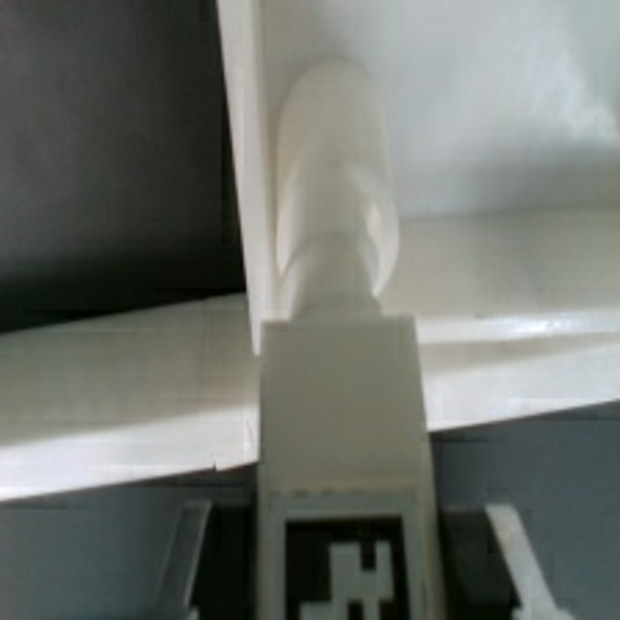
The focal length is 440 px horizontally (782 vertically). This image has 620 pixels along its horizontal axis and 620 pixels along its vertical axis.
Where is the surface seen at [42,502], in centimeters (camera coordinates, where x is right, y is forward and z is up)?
(-14.2, 22.9, -5.8)

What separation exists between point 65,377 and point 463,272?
0.141 metres

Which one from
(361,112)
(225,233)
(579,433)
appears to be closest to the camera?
(361,112)

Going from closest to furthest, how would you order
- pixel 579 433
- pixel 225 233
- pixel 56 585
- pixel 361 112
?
pixel 361 112
pixel 225 233
pixel 579 433
pixel 56 585

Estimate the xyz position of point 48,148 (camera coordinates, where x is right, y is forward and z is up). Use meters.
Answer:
(-0.081, 0.133, 0.027)

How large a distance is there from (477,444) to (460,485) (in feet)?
0.080

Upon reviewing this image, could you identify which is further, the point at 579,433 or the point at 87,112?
the point at 579,433

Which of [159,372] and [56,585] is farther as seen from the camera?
[56,585]

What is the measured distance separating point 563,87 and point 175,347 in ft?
0.444

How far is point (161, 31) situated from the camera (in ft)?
0.389

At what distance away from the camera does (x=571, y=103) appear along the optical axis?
0.132 meters

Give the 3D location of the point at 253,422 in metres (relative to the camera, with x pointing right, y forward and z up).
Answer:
(-0.021, 0.153, -0.023)

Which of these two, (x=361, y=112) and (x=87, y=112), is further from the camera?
(x=87, y=112)

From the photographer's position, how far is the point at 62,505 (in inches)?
9.06

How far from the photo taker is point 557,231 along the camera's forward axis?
146 mm

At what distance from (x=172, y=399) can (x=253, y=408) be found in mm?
29

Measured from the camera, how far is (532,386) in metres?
0.149

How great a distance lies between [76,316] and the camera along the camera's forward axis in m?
0.166

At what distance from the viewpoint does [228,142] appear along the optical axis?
0.135 meters

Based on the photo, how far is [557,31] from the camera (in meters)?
0.121

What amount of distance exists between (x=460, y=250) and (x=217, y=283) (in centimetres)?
8.6

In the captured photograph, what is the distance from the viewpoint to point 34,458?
15.1 centimetres
